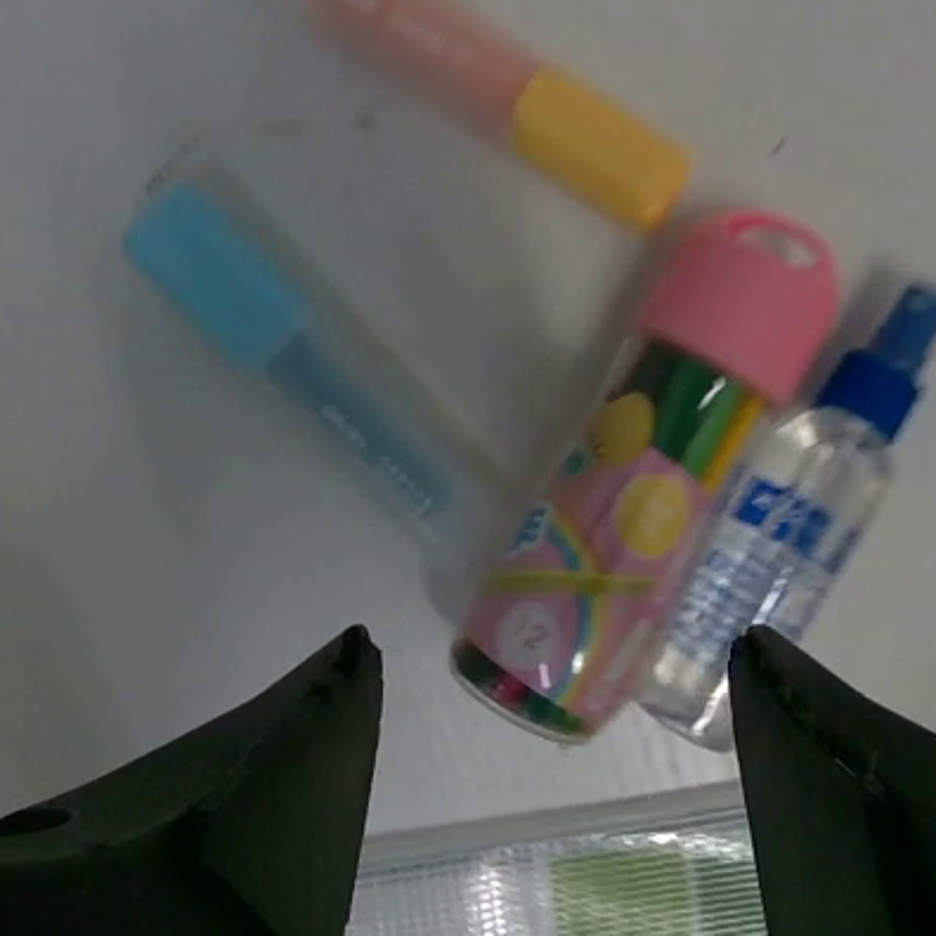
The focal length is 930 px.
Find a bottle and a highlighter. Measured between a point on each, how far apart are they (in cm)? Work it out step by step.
Bottle: at (807, 492), depth: about 24.0 cm
Highlighter: at (381, 10), depth: about 22.5 cm
Difference across the image: about 15.9 cm
Depth difference = 24.0 - 22.5 = 1.5 cm
Distance = sqrt(difference across the image^2 + depth difference^2) = sqrt(15.9^2 + 1.5^2) = 16.0 cm
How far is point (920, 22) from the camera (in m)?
0.240
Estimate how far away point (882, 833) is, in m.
0.078
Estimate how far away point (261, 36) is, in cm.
22.7
